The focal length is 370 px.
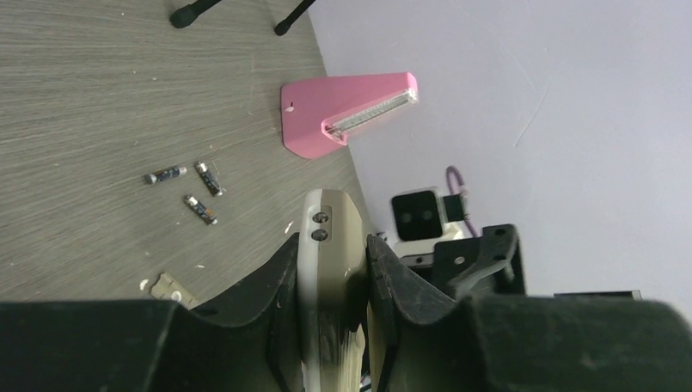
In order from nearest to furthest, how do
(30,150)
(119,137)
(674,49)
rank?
(30,150) < (119,137) < (674,49)

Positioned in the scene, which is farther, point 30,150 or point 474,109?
point 474,109

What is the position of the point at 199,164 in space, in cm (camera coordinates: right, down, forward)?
(-16.1, -3.4, 40.2)

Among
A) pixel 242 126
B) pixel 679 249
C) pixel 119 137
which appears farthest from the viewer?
pixel 679 249

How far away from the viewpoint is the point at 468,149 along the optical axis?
0.710 metres

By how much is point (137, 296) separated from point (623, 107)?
2.421ft

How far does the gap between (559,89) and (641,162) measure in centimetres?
18.4

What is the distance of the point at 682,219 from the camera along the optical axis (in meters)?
0.631

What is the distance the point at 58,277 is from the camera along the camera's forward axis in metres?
0.269

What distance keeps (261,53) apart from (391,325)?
21.72 inches

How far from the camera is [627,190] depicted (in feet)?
2.118

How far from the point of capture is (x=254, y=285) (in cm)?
8.9

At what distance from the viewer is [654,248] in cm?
65.8

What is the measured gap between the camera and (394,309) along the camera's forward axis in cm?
7.2

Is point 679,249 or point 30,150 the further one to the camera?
point 679,249

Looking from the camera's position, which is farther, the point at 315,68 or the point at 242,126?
the point at 315,68

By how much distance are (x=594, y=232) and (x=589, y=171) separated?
117mm

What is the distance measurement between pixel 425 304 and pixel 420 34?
0.687 meters

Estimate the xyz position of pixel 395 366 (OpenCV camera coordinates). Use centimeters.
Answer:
(0.8, 2.9, 6.3)

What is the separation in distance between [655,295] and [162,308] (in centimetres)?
88.6

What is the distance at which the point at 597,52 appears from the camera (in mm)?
596

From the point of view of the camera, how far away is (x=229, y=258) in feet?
1.385

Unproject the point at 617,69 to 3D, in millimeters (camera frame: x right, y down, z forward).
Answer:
(436, -204, 595)
